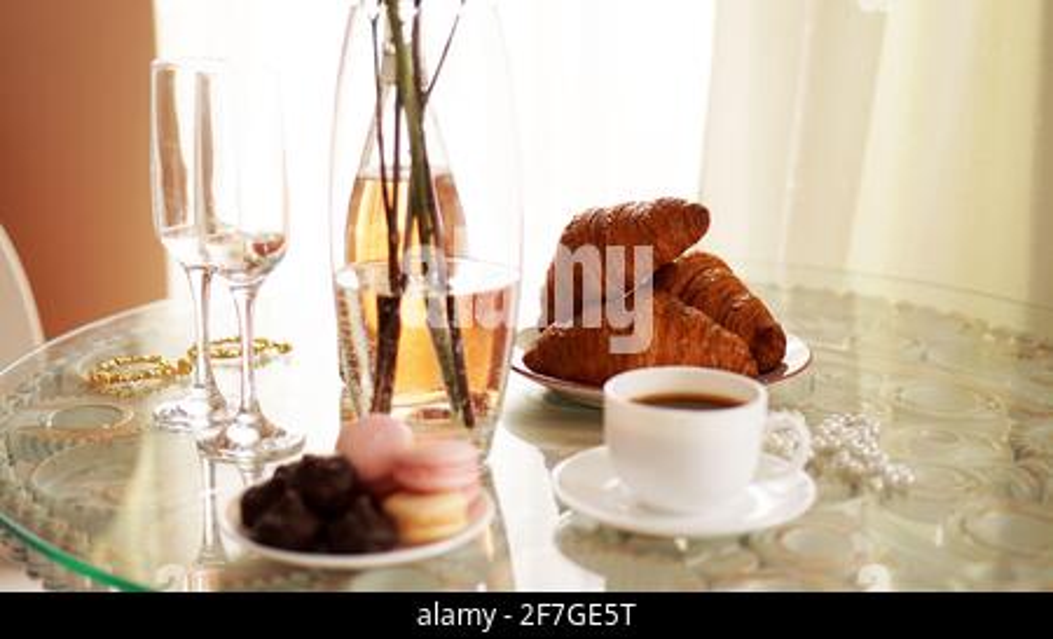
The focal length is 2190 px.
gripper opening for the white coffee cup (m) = 0.08
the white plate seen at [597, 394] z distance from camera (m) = 1.36
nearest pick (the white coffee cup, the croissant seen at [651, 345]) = white coffee cup
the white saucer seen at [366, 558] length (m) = 0.14
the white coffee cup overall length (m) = 0.11
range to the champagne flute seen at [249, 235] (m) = 1.32
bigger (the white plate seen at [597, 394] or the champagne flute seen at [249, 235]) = champagne flute
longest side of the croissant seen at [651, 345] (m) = 0.14
